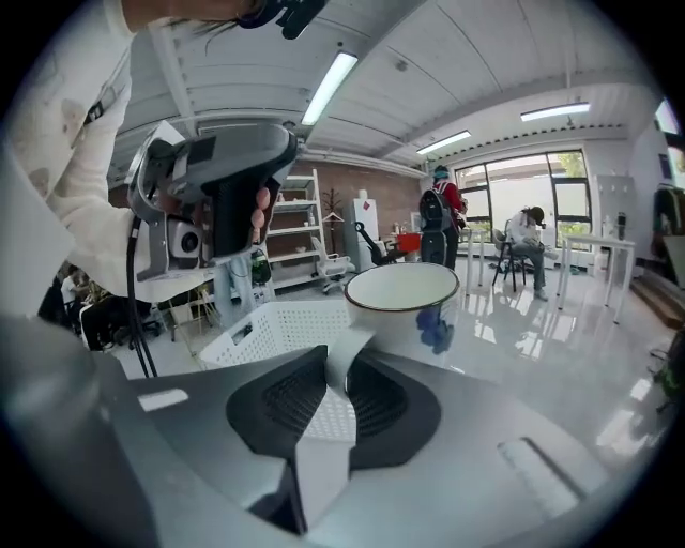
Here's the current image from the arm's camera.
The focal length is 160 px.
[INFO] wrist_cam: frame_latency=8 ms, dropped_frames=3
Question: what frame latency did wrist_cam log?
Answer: The logged frame latency was 8 ms.

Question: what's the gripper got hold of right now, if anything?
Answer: The handle of a white mug

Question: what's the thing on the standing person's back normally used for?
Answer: It's a backpack, used for carrying belongings on your back.

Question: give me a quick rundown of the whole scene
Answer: It's a fisheye view of a bright indoor workspace with a shiny floor, ceiling strip lights and large windows. In the foreground are black gripper fingers, a white mug and a white perforated basket, with someone's hand on a grey and black handheld device at the left. Several people, white tables, chairs and a shelf rack are in the background.

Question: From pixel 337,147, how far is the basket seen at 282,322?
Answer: Approximately 4.01 meters

